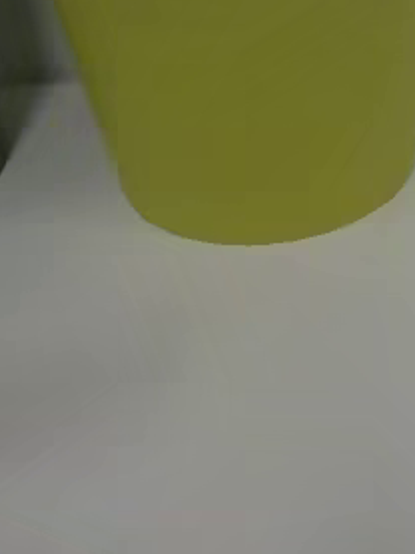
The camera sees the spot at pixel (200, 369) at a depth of 315 millimetres.
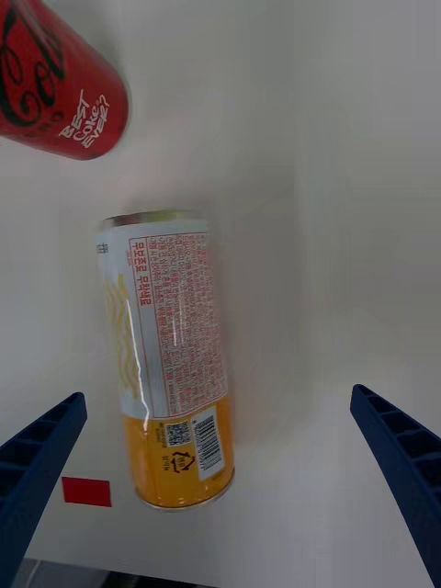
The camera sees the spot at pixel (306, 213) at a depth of 179 millimetres.
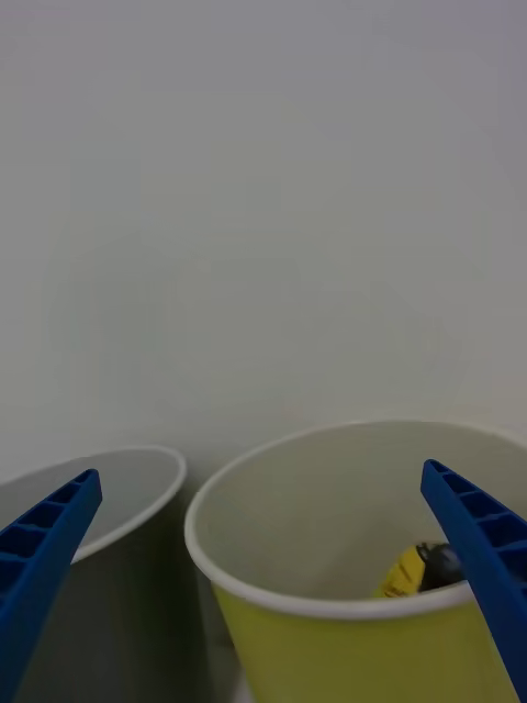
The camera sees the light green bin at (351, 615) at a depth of 156 millimetres.
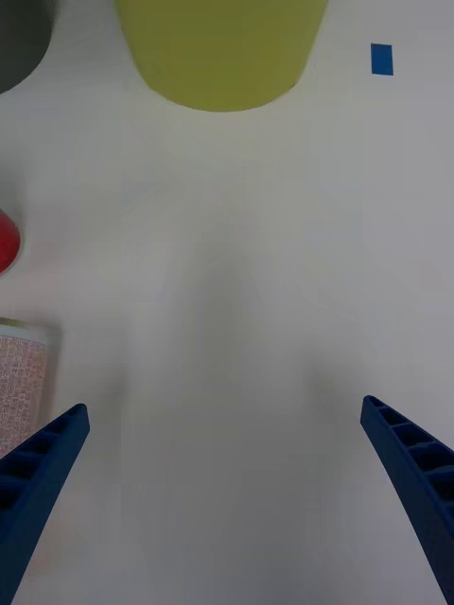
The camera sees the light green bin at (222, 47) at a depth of 249 millimetres.
